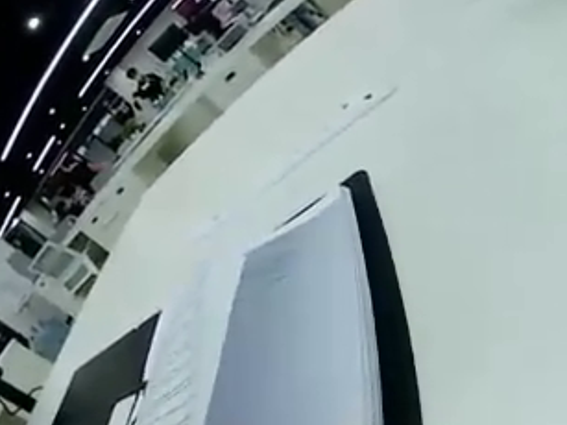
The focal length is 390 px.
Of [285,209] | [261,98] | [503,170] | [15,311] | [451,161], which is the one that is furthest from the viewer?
[15,311]

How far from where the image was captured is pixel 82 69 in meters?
5.181

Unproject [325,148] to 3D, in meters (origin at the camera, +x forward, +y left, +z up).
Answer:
(0.379, -0.043, 0.062)

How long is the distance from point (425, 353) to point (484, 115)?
16.6cm

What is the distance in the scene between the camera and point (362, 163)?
1.007 feet

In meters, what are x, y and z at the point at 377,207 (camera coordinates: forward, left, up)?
(0.252, -0.062, 0.005)

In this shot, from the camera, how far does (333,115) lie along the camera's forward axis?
0.423 m

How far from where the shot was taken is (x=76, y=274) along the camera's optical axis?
301.7cm

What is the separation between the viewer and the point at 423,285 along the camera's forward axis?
0.599 ft

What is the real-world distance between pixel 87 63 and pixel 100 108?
843mm

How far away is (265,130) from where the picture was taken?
1.908 feet

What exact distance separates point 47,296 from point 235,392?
368.3 cm

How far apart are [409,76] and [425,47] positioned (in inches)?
2.28

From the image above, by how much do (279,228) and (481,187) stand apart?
0.587ft

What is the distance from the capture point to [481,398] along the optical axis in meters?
0.122

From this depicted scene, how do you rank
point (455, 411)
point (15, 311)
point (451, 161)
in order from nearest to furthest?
point (455, 411) → point (451, 161) → point (15, 311)

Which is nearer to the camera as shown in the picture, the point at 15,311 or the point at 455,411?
the point at 455,411

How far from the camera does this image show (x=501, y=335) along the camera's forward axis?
0.135 m

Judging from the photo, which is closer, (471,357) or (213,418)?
(471,357)

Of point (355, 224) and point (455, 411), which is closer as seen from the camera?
point (455, 411)

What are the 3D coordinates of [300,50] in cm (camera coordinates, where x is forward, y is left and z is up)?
(82.5, -5.5, 36.0)

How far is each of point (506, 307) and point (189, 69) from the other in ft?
18.774

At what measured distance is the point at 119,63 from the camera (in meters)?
5.353
